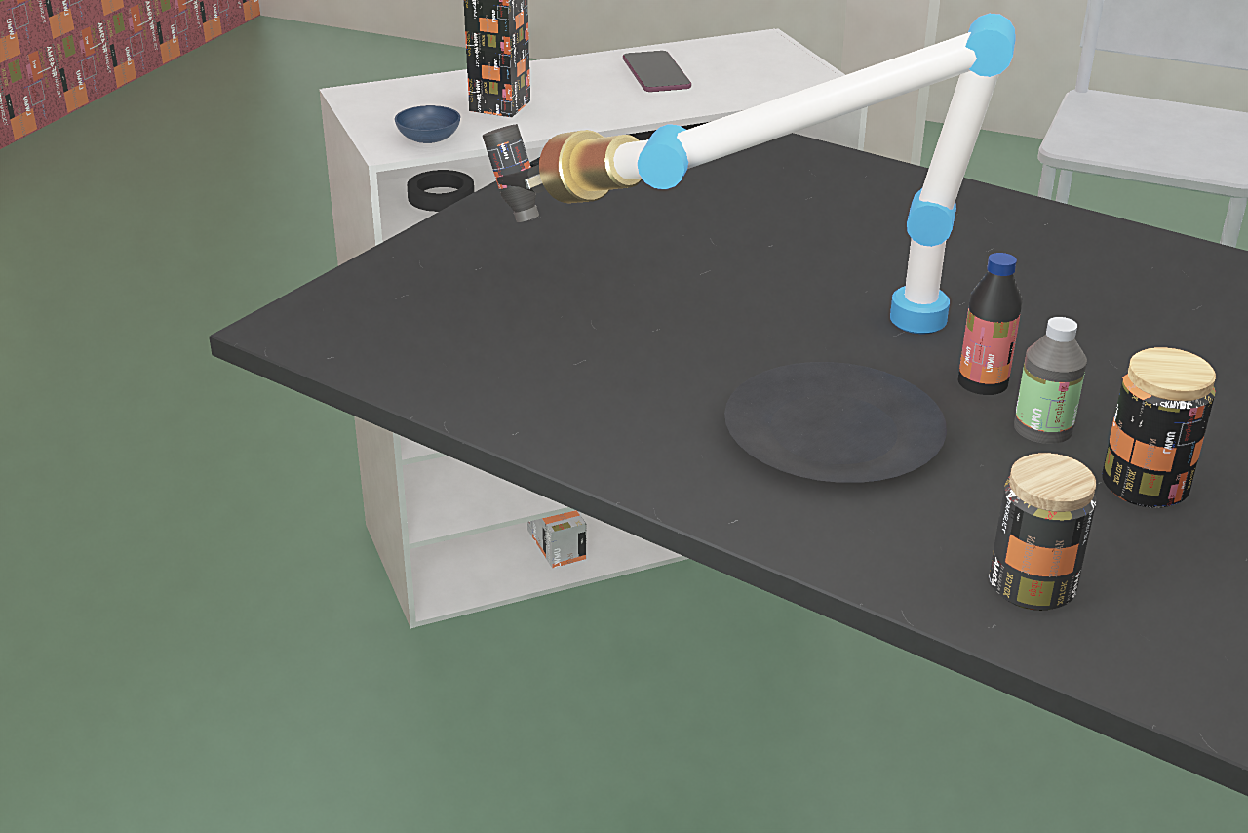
> What depth does the camera see the jar at x=1042, y=531 at? Answer in metres. Format: JSON
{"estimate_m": 1.35}
> Give the depth of the surface at x=1135, y=752 relative to the camera. Answer in metres. Format: JSON
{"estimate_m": 2.37}
> Could you check which is nearer to the camera, the surface at x=621, y=407 or the surface at x=830, y=177? Format: JSON
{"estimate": "surface at x=621, y=407"}
> What's the distance from my viewpoint to the bottle at x=1051, y=384? Answer in metres. Format: JSON
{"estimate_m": 1.60}
> Determine whether the surface at x=190, y=778 is located at a distance greater than 1.4 m from the camera. Format: JSON
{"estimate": true}
> What's the depth of the surface at x=1045, y=364 in this frame? Answer in metres. Format: JSON
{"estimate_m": 1.59}
> The surface at x=983, y=68 — depth? Answer in metres. Format: JSON
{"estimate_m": 1.65}
